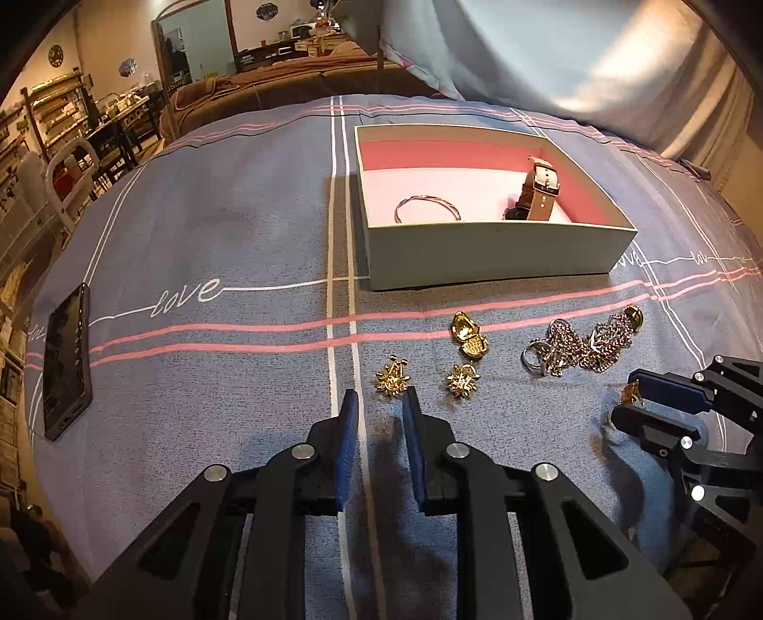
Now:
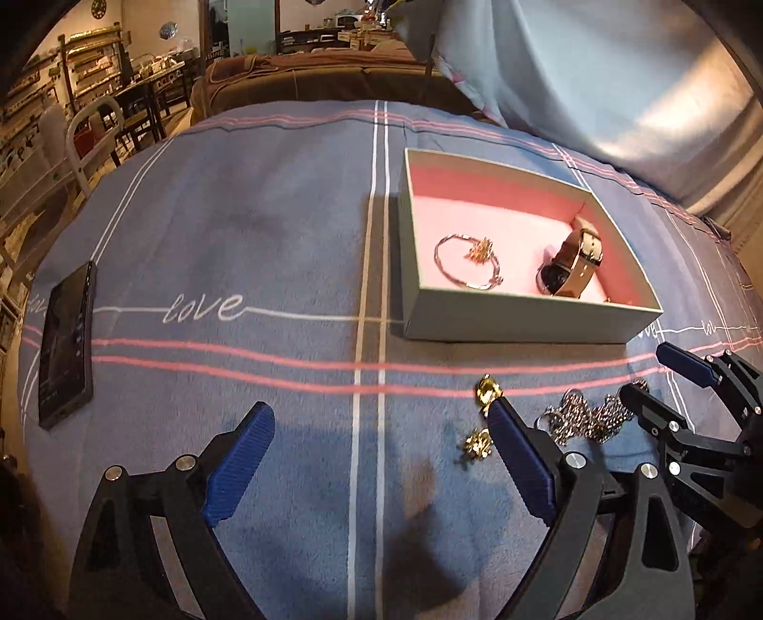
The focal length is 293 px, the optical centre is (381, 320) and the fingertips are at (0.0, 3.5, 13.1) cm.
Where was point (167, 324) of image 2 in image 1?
[154, 317]
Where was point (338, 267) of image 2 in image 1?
[305, 241]
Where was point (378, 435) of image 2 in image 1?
[355, 382]
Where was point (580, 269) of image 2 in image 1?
[539, 201]
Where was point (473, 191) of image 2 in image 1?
[428, 156]
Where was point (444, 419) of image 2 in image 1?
[421, 360]
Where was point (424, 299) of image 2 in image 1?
[377, 239]
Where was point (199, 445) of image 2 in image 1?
[186, 416]
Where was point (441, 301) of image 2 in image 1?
[395, 239]
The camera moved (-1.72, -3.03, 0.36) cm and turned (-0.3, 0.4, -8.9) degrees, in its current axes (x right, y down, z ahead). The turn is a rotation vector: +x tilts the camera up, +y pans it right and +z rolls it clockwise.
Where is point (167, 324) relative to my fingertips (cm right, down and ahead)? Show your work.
Same point in image 1: (154, 317)
Lens distortion: too large to triangulate
Depth ≈ 15.9 cm
Right of the camera ≈ -14.4 cm
Down from the camera ≈ 0.2 cm
From the fingertips = (right, down, depth) − fingertips = (-14.4, 0.2, 15.9) − (0.0, 3.5, 13.1) = (-14.4, -3.3, 2.8) cm
If I closed now, would that point be between the fingertips? no
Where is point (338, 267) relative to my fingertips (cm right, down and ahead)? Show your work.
Same point in image 1: (305, 241)
Lens distortion: too large to triangulate
Depth ≈ 19.7 cm
Right of the camera = (x − centre x) × depth ÷ focal length = (338 − 381) × 19.7 ÷ 293 = -2.9 cm
Down from the camera = (y − centre y) × depth ÷ focal length = (267 − 320) × 19.7 ÷ 293 = -3.6 cm
From the fingertips = (right, down, depth) − fingertips = (-2.9, -3.6, 19.7) − (0.0, 3.5, 13.1) = (-2.9, -7.1, 6.6) cm
If I closed now, would that point be between the fingertips? no
